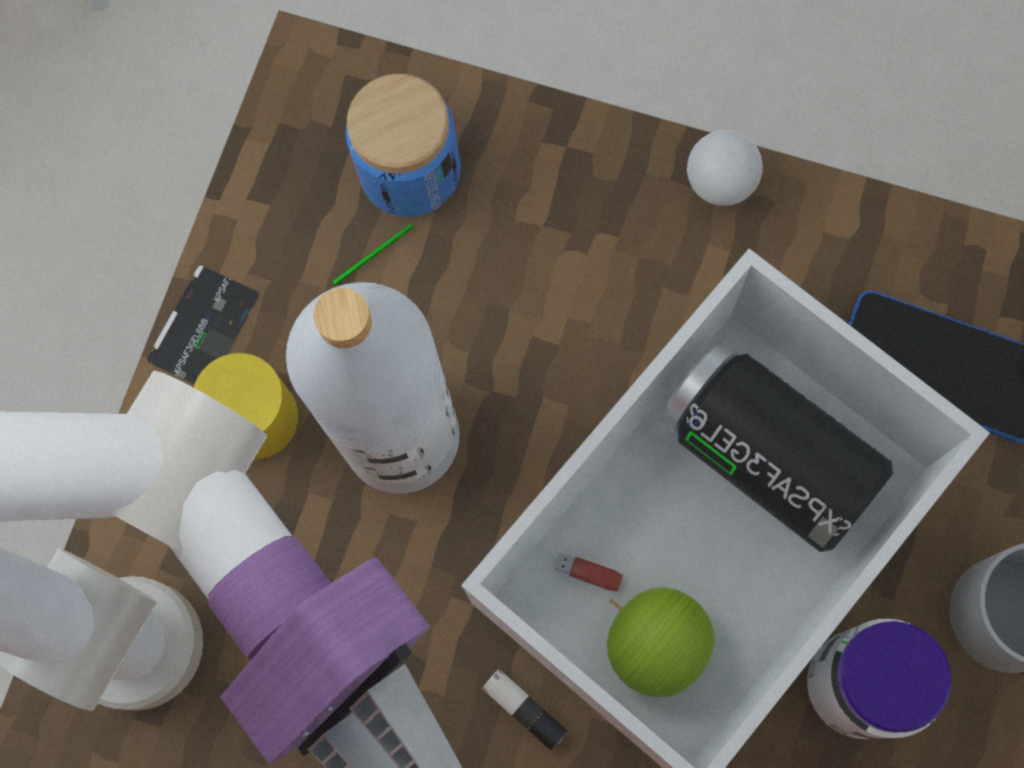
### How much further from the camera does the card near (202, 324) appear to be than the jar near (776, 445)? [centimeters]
I'd say 15.6 cm.

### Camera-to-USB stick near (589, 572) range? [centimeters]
Around 103.6 cm.

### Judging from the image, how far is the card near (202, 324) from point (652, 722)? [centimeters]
About 45.0 cm.

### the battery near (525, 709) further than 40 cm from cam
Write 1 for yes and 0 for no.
1

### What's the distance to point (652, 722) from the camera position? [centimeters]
Somewhere near 101.8 cm.

